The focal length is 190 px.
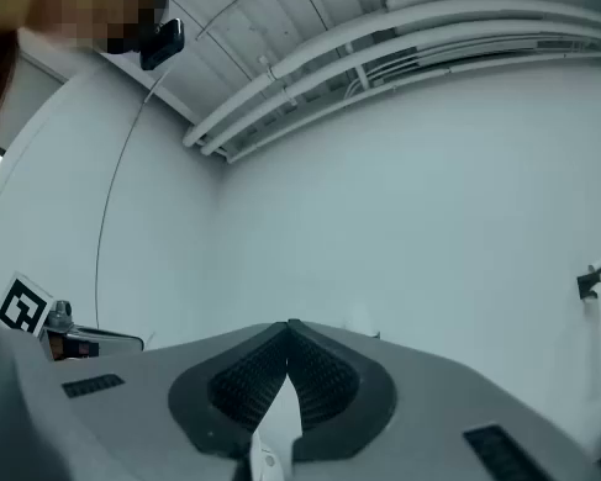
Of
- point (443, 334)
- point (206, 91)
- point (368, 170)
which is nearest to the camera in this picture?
point (443, 334)

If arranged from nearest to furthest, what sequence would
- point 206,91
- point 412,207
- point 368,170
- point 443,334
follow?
point 443,334
point 412,207
point 368,170
point 206,91

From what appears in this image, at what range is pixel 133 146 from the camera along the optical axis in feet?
3.008

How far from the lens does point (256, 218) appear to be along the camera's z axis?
4.124 feet

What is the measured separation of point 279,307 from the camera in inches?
38.28

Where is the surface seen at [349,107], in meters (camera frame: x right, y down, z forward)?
(0.375, -0.960, 1.158)

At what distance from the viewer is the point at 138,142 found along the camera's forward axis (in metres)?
0.951

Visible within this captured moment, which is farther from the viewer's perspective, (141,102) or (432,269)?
(141,102)

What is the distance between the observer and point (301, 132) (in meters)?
1.313

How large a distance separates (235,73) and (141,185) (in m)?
1.120

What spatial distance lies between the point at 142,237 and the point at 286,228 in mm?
913

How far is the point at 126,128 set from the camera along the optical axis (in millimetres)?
856

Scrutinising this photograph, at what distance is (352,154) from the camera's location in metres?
1.038

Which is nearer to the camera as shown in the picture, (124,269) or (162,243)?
(124,269)

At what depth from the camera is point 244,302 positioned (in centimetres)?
108.9

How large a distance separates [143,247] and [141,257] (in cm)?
6.5

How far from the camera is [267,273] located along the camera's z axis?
3.534 feet

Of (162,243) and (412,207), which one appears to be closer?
(412,207)

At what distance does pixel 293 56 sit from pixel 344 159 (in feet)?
2.340

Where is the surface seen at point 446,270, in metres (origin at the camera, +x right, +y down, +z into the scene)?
(0.594, 0.129, 0.660)

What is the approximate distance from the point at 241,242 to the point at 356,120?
1160 mm

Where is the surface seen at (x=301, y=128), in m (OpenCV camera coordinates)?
(0.020, -0.880, 1.325)

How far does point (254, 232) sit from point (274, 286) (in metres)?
0.404
